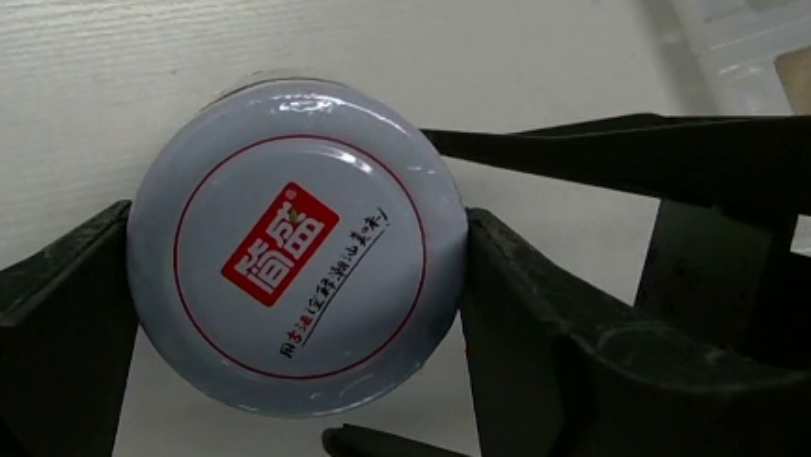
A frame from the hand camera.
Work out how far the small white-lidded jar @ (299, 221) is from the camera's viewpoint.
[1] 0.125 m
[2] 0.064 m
1
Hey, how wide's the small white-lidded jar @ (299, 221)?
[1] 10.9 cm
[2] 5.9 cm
2
